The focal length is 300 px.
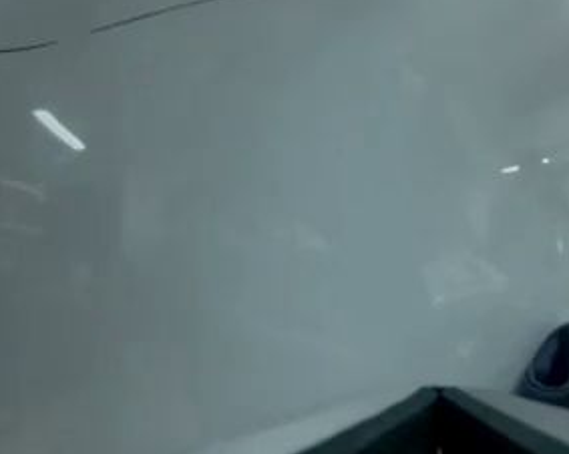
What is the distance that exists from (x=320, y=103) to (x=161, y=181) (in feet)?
0.278

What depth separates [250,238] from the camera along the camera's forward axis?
150 millimetres

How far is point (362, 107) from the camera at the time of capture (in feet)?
0.523

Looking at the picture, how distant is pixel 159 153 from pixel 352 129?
3.69 inches

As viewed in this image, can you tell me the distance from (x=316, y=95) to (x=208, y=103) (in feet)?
0.175

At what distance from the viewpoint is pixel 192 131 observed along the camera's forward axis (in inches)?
5.96

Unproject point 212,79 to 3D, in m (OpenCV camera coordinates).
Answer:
(-0.039, -0.071, 0.154)

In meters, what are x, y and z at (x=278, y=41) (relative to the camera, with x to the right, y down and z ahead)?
(-0.009, -0.098, 0.158)

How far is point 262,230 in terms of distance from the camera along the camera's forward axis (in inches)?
5.93

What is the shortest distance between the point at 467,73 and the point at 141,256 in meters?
0.214

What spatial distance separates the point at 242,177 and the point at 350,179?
0.173 ft

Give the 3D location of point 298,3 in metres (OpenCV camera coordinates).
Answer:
(-0.002, -0.126, 0.160)

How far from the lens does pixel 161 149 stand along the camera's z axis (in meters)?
0.149

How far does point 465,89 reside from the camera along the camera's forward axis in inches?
6.51

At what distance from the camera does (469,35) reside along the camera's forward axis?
169 mm

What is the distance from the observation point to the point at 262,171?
0.502ft

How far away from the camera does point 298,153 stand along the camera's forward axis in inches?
6.10

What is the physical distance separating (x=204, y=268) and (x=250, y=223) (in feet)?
0.094
